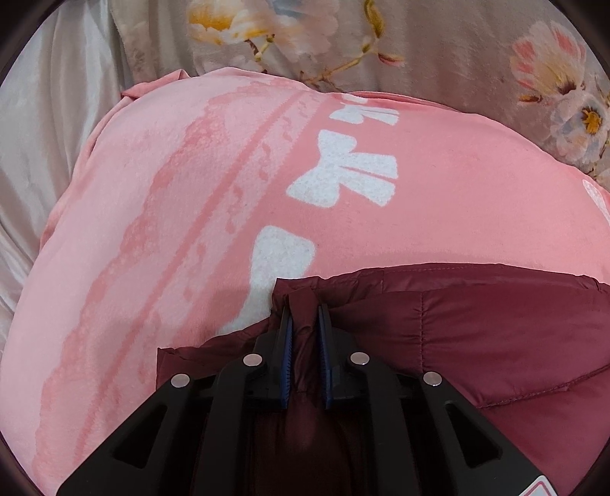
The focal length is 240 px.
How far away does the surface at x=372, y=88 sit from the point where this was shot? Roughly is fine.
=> 0.32m.
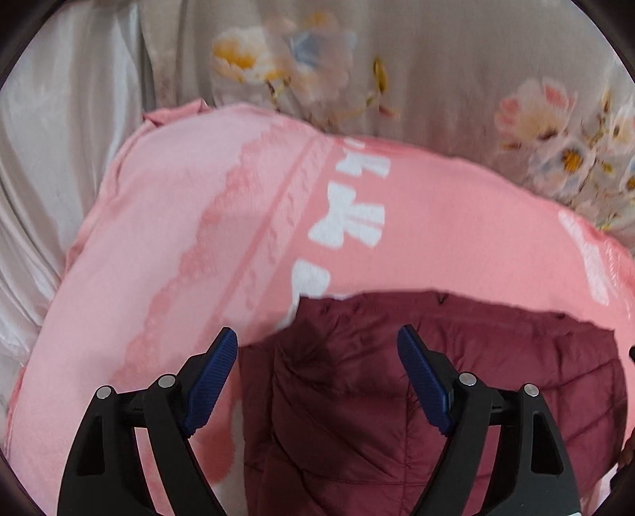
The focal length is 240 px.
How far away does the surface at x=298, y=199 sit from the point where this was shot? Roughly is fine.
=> 0.31m.
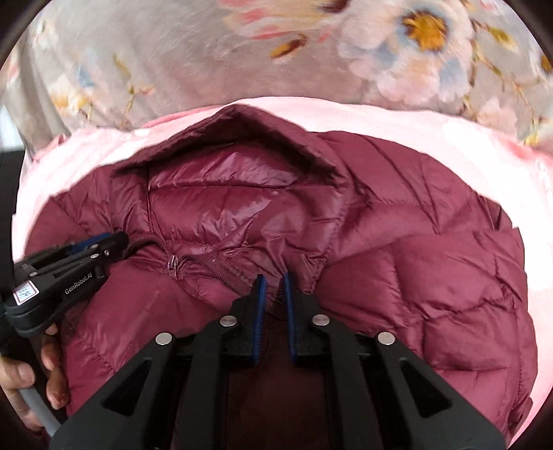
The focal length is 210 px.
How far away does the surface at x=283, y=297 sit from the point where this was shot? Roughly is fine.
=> 0.11m.
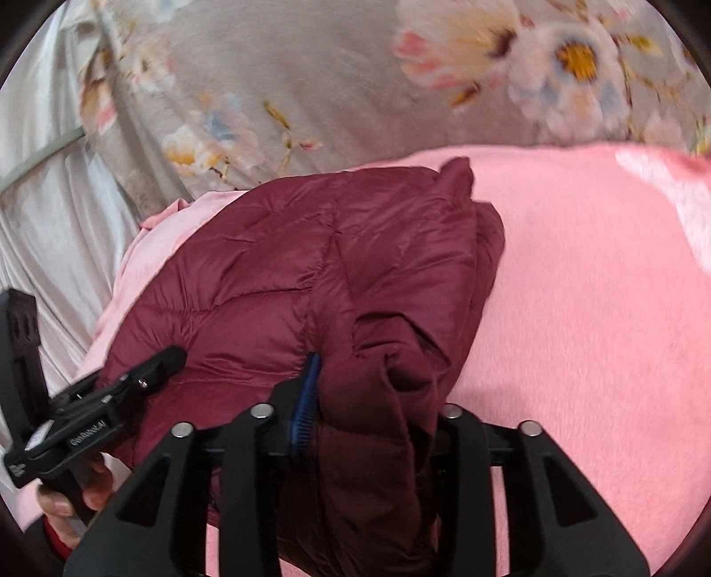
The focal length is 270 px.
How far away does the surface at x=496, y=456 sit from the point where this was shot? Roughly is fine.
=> 0.06m.
